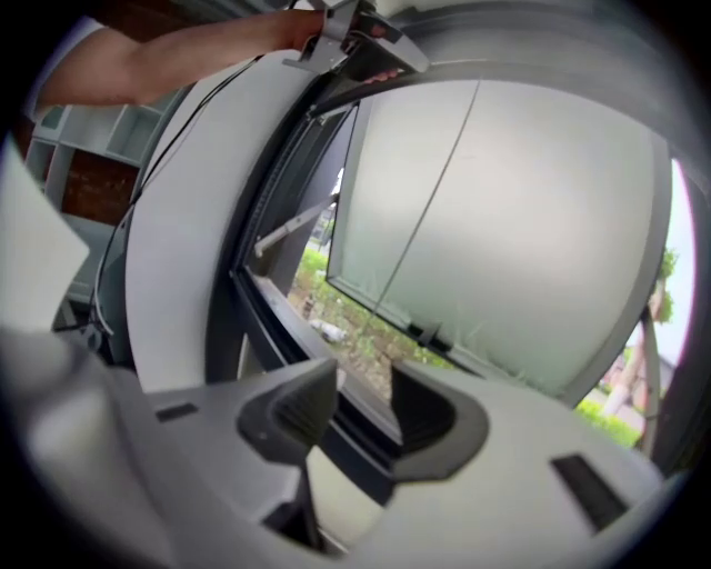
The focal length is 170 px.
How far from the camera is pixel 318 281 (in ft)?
7.016

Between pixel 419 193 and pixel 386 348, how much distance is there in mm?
1652

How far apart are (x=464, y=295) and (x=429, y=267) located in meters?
0.105

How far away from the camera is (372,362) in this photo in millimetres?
1678

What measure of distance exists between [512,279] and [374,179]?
0.435m

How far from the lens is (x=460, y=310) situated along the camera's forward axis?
0.345 m

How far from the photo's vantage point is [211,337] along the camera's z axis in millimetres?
398

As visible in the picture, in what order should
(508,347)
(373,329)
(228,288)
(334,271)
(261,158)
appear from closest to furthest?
(508,347), (261,158), (228,288), (334,271), (373,329)

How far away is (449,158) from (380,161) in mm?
198

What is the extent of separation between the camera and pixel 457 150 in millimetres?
288

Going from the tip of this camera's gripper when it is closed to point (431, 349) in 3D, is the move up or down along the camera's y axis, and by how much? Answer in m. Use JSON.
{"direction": "down", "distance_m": 0.115}

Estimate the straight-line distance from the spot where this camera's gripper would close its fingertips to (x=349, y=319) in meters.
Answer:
1.973

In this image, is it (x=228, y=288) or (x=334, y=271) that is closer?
(x=228, y=288)

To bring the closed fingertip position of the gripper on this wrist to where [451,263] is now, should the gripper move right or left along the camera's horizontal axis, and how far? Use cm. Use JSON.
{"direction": "right", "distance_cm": 21.6}

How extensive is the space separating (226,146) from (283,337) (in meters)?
0.456

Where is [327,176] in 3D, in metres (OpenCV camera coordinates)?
(-0.105, -0.341, 0.495)

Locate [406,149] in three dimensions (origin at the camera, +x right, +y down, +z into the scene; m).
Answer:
(0.124, -0.343, 0.367)

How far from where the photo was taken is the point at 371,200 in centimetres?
47.1

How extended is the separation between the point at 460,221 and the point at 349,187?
348 mm

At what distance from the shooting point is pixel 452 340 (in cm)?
35.7

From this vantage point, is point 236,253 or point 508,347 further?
point 236,253

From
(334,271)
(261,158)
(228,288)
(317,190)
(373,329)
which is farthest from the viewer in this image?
(373,329)

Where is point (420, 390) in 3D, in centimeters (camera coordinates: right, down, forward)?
(2.6, 4.7, 6.0)

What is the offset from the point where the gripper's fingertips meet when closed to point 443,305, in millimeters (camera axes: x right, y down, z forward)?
(209, 8, 265)

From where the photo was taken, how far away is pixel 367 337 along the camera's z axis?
73.17 inches

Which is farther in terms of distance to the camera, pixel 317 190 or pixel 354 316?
pixel 354 316

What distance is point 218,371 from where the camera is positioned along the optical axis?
1.464 feet
